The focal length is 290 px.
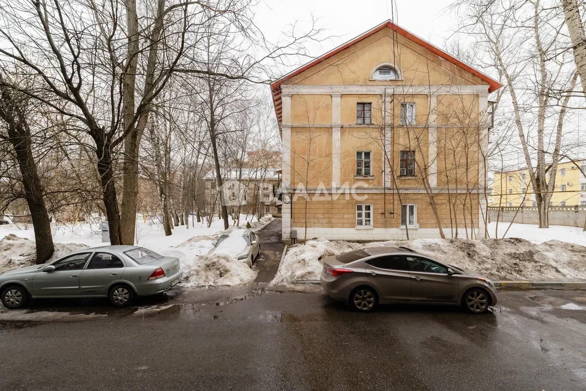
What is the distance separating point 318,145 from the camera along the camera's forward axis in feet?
56.4

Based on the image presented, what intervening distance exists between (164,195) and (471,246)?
1222 cm

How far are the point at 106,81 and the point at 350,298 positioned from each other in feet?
29.8

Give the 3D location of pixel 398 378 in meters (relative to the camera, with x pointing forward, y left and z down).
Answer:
(4.02, -1.46, 2.54)

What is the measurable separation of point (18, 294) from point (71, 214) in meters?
6.68

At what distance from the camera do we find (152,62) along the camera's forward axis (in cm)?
1041

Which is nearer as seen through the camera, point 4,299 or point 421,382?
point 421,382

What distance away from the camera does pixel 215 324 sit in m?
5.97

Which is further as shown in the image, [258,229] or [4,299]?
[258,229]

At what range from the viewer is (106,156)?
359 inches

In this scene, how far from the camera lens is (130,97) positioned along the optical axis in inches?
421

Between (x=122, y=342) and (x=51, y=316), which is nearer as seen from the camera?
(x=122, y=342)

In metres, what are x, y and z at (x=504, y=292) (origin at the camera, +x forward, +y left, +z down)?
(8.38, -6.11, 2.80)

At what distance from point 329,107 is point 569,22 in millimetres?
11864

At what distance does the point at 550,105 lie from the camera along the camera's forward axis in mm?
5812

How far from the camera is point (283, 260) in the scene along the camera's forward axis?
39.3ft

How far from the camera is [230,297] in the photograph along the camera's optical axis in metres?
7.78

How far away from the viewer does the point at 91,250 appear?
7.51 metres

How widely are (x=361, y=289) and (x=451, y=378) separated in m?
2.75

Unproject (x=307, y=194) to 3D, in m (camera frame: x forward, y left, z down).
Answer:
(17.12, -0.88, -0.05)

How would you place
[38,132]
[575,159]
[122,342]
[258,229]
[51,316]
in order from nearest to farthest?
[122,342] < [51,316] < [38,132] < [575,159] < [258,229]

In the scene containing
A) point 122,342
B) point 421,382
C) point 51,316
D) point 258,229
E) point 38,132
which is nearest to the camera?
point 421,382

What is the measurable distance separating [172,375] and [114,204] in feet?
25.6
